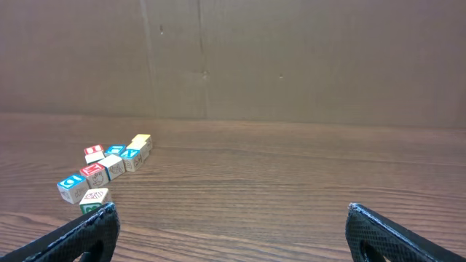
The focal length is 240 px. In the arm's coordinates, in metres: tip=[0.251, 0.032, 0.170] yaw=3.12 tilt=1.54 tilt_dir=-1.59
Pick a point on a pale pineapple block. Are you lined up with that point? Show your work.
Pale pineapple block: pixel (112, 162)
Going straight down, the gripper lands: below the image
Offset right in the image ≈ -0.215 m
Offset up in the image ≈ 0.275 m
Image right, in the arm's axes = (cos(yaw), sin(yaw)) = (cos(3.12), sin(3.12)) = (-1.000, 0.022)
Image up, in the arm's axes = (-sin(yaw), cos(yaw)) = (-0.022, -1.000)
Move = offset right · image right + offset up · image up = -0.215 · (-1.000, 0.022) + 0.275 · (-0.022, -1.000) = (0.209, -0.280) m
Goal = tip + move = (0.251, 0.032) + (0.209, -0.280) = (0.460, -0.248) m
Distance to move = √(0.209² + (-0.280)²) = 0.349 m
Lined up (within 0.02 m)? 0.349 ≥ 0.02, so no
